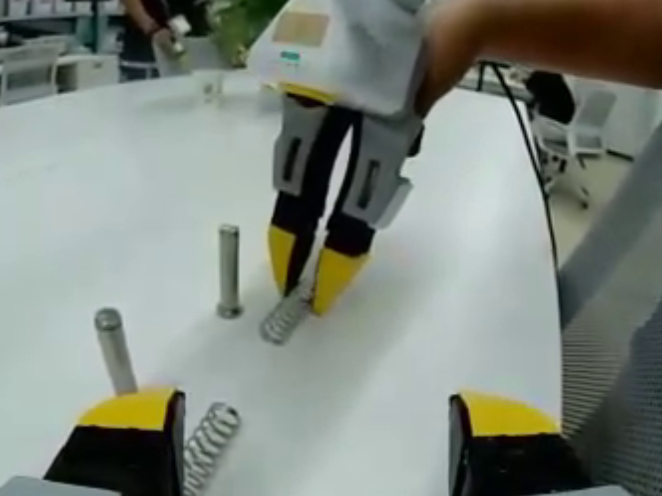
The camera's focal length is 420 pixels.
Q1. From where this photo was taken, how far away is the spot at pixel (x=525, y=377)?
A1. 8.9 inches

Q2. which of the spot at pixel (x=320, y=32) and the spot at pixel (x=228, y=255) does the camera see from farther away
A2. the spot at pixel (x=228, y=255)

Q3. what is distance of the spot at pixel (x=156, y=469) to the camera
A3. 3.0 inches

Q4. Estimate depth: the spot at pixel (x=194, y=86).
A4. 42.4 inches

